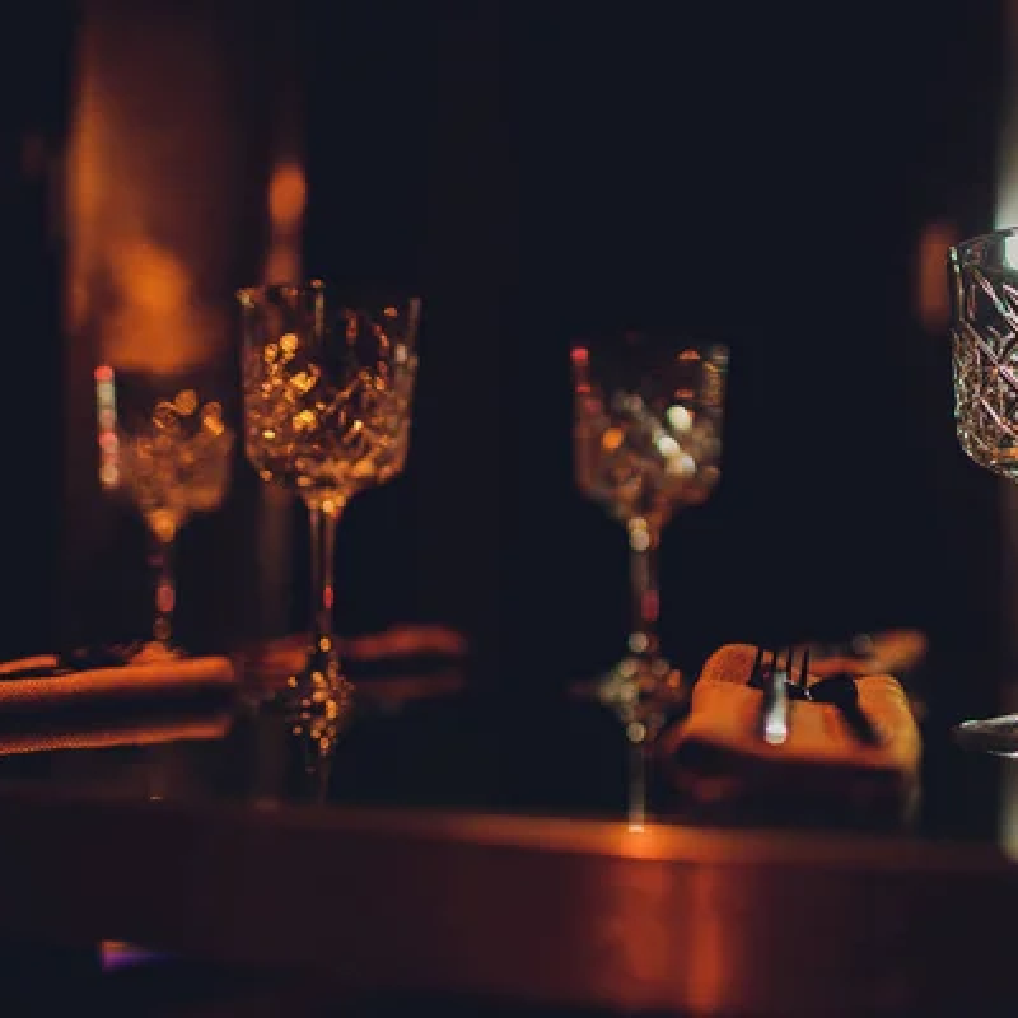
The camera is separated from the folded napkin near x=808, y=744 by 73 cm.
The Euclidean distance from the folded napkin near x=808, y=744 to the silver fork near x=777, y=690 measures 8 cm.
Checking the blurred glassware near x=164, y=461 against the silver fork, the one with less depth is the silver fork.
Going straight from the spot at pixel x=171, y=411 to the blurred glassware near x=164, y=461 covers 3 cm.
